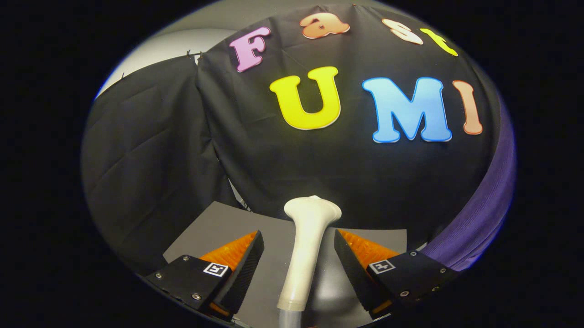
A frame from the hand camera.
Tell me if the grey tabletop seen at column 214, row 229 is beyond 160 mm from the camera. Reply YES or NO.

YES

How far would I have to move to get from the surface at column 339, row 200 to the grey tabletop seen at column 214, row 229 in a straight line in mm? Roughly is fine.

approx 604 mm

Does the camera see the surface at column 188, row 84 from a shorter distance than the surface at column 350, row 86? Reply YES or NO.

NO

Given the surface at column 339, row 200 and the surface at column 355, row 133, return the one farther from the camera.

The surface at column 339, row 200 is more distant.

